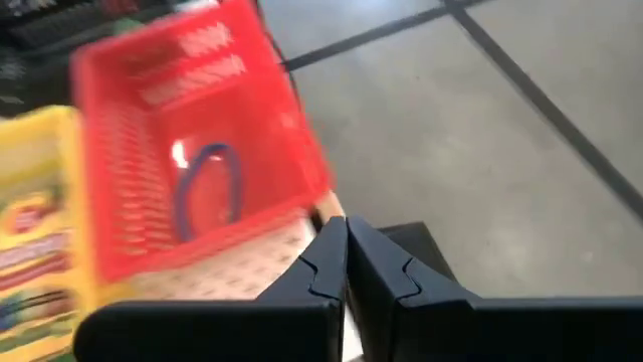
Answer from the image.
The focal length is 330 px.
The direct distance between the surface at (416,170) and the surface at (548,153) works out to 0.51 meters.
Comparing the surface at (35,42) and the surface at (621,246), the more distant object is the surface at (621,246).
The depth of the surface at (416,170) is 1.24 meters.
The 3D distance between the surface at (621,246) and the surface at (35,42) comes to 1.52 meters.
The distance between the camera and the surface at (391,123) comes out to 1.34 meters.
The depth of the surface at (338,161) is 1.28 meters.
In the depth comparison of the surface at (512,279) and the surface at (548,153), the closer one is the surface at (512,279).
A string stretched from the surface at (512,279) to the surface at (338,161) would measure 0.72 meters.
